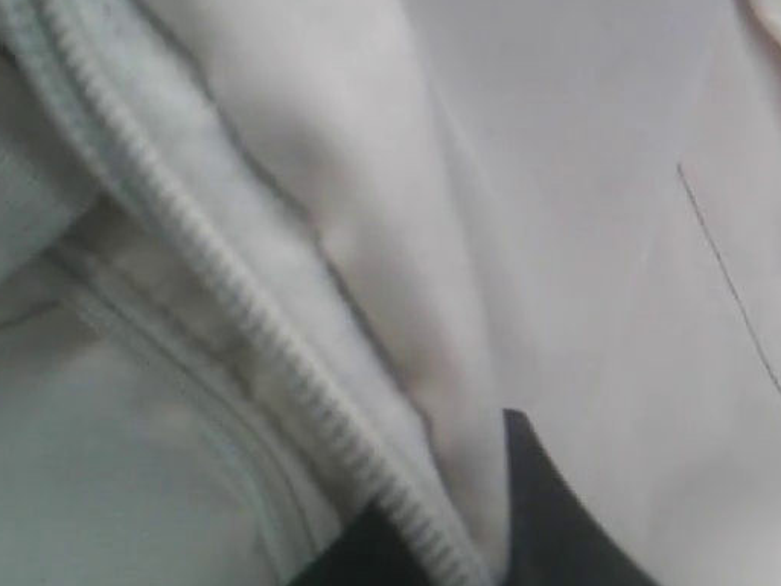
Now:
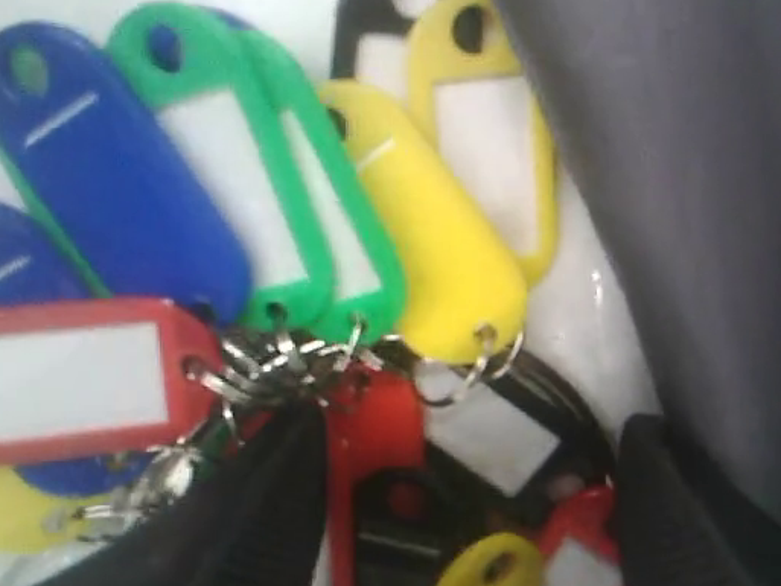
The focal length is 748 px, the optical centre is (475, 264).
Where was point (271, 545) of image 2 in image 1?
on the gripper
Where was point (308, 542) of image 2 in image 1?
on the gripper
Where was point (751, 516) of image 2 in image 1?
on the gripper
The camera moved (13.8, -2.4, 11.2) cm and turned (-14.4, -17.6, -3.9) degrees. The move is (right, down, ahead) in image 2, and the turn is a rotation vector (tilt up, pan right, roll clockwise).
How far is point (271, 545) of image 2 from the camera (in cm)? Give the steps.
In image 1: it moves with the camera, so can't triangulate
Depth ≈ 9.0 cm
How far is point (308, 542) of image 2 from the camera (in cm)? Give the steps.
In image 1: it moves with the camera, so can't triangulate
Depth ≈ 10.6 cm
